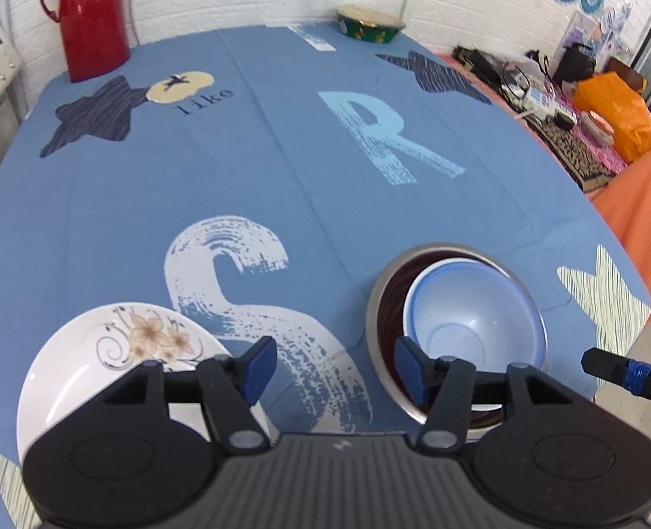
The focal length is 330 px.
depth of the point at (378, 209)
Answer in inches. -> 13 inches from the camera.
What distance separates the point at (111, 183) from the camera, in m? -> 0.29 metres from the camera.
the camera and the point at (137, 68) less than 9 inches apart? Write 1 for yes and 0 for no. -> 0
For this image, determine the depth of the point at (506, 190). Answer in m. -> About 0.37 metres.
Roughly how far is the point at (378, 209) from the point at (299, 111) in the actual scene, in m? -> About 0.19 metres apart.
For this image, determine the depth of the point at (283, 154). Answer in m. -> 0.34 metres, roughly.
